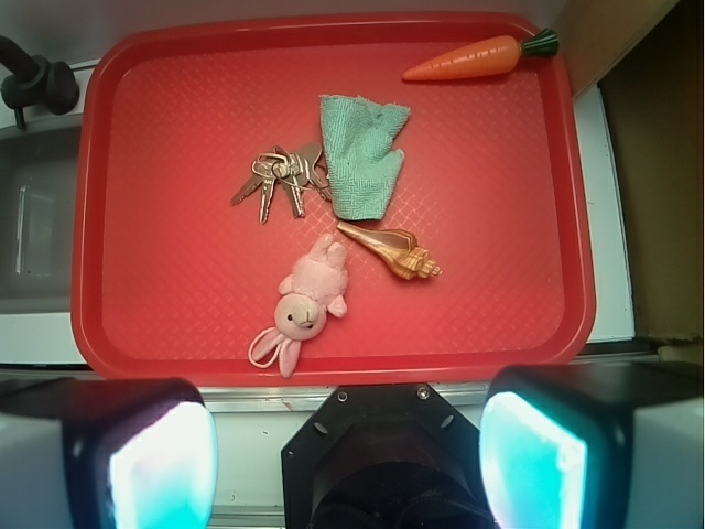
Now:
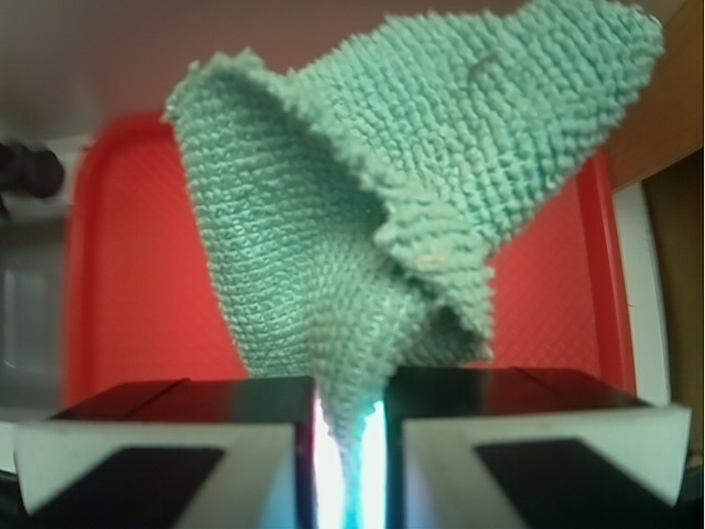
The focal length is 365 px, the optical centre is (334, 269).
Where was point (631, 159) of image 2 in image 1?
[587, 65]
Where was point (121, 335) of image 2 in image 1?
[129, 225]
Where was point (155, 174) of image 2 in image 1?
[161, 85]
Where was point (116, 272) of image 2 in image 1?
[125, 171]
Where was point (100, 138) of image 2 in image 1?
[112, 52]
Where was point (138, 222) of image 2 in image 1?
[145, 126]
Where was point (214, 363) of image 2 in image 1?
[212, 247]
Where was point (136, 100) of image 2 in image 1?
[145, 17]
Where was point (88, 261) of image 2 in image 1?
[100, 161]
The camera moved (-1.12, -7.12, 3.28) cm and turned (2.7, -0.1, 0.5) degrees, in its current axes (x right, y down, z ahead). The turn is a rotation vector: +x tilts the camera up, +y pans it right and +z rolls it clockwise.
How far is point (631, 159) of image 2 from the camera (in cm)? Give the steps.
In image 1: (587, 65)
Lens distortion: too large to triangulate
Depth by eye ≈ 23.6 cm
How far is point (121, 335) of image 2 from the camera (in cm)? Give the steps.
In image 1: (129, 225)
Lens distortion: small
With the camera's turn undone = (129, 225) rotated by (-2.7, 0.1, -0.5) degrees = (130, 244)
Parallax in y = 244 - 335 = -91 px
Pixels from centre = 244 - 269 = -25 px
Depth = (focal length × move down - pixels from centre × move ahead) / parallax = (365 × (-7.12) - (-25) × 3.28) / (-91) = (-2598.8 - (-82)) / (-91) = -2516.8 / (-91) = 27.7 cm
